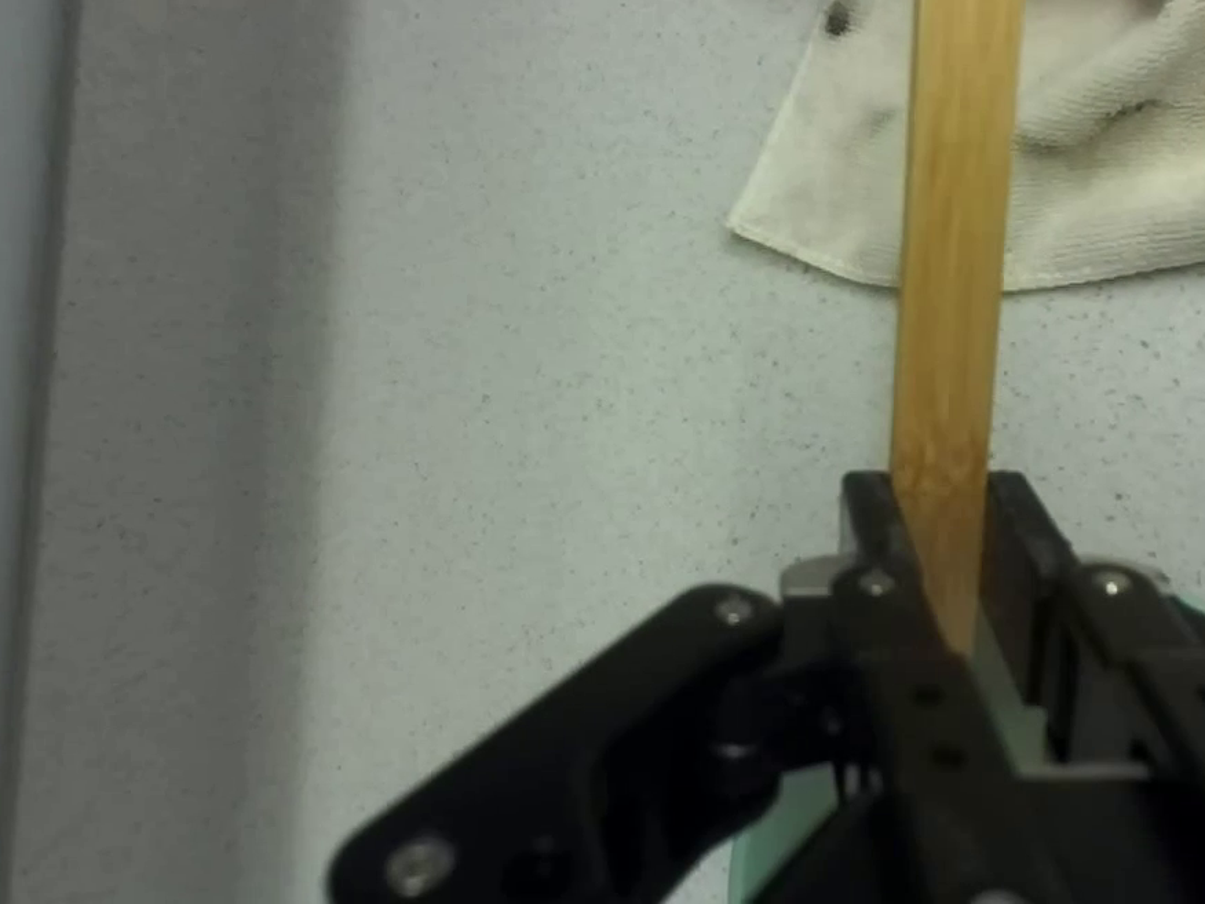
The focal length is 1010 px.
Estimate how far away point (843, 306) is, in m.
0.338
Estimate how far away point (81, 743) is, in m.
0.421
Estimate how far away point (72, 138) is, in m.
0.415
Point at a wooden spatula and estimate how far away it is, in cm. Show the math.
Pixel: (956, 188)
Edges: (900, 276), (1000, 282)
Size in the image = √((1000 - 900)² + (282 - 276)²) = 100 px
Physical size ≈ 1.5 cm
Depth = focal length × physical size / size in the image = 1010 × 1.5 / 100 = 15.2 cm
